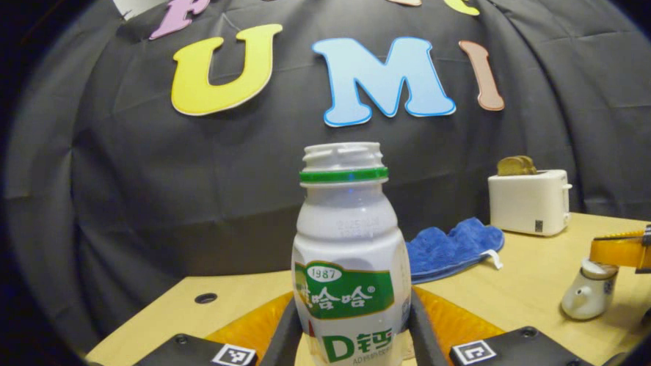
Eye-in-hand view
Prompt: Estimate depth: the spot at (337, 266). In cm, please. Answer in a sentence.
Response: Along the camera's viewing axis, the spot at (337, 266) is 8.4 centimeters out.

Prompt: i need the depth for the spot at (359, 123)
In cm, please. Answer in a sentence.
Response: Seen from the camera, the spot at (359, 123) lies at a depth of 43.8 centimeters.

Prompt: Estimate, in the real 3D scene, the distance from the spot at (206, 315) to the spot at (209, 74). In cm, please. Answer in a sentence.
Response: The distance of the spot at (206, 315) from the spot at (209, 74) is about 54.7 centimeters.

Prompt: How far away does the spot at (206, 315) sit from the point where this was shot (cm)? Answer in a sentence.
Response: Seen from the camera, the spot at (206, 315) lies at a depth of 26.0 centimeters.

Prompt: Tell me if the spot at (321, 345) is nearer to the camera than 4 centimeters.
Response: no

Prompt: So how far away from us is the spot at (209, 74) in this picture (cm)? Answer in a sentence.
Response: The estimated depth of the spot at (209, 74) from the camera is 44.8 centimeters.

